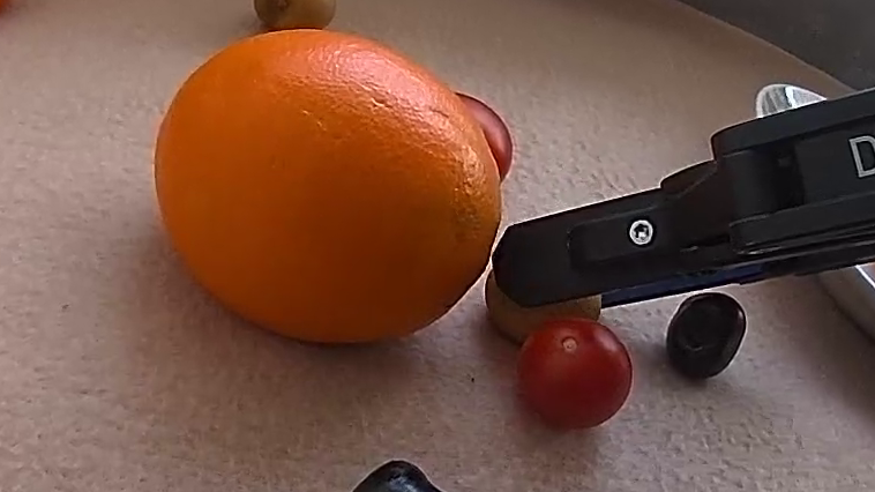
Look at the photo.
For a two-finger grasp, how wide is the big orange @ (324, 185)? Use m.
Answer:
It's about 0.070 m across.
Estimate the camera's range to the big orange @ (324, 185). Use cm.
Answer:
The camera is 12.2 cm from the big orange @ (324, 185).
